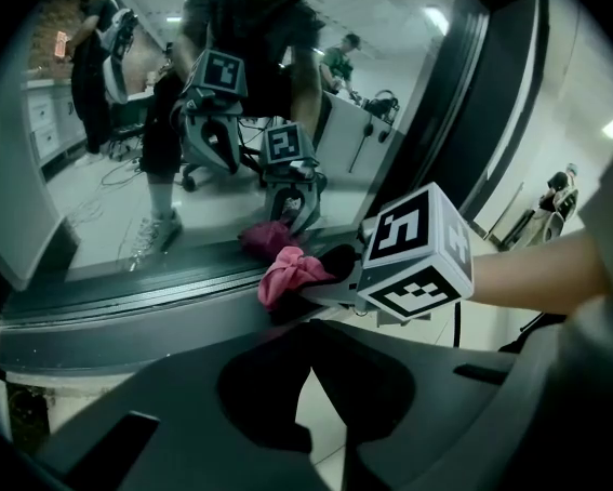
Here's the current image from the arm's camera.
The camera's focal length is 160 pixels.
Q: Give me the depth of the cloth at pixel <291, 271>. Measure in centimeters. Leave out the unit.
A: 20.1
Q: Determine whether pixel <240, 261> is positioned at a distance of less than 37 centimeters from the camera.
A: yes
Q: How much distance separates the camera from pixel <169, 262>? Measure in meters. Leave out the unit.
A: 0.205
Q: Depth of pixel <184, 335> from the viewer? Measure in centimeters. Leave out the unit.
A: 15.5
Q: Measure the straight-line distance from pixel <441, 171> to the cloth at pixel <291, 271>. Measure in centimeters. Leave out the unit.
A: 34.3
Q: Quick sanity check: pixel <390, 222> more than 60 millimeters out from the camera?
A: yes
